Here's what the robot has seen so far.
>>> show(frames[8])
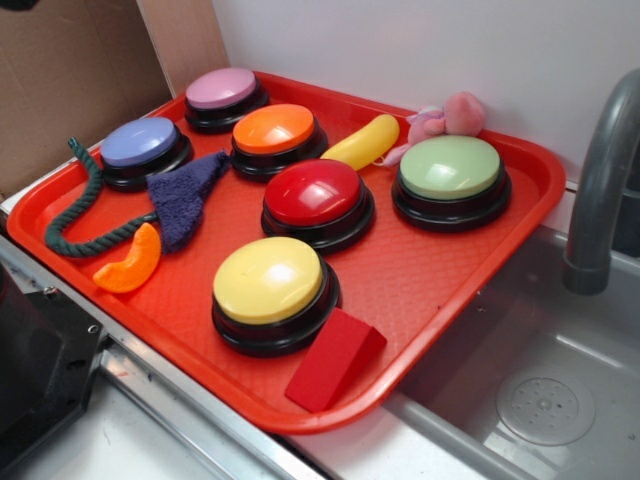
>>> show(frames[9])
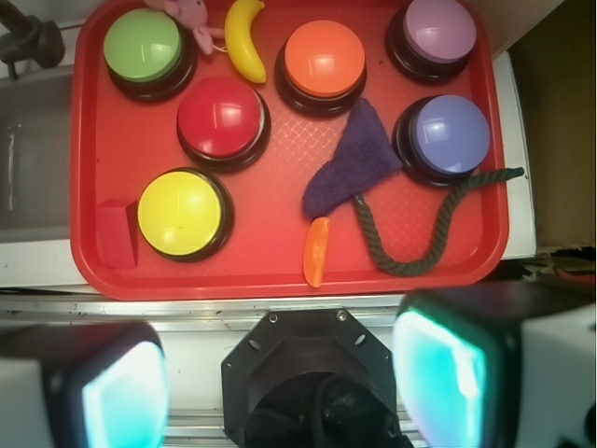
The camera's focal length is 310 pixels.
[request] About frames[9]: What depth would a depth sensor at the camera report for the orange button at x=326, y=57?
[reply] 10.2 inches.
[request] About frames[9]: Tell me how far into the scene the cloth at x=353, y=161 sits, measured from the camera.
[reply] 10.8 inches.
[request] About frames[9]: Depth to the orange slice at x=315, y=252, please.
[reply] 10.6 inches.
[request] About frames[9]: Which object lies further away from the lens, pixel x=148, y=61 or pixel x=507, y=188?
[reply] Pixel x=507, y=188.
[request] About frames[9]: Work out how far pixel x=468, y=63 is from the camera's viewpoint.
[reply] 11.7 inches.
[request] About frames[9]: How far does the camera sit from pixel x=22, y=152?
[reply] 11.4 inches.
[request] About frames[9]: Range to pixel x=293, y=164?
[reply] 11.4 inches.
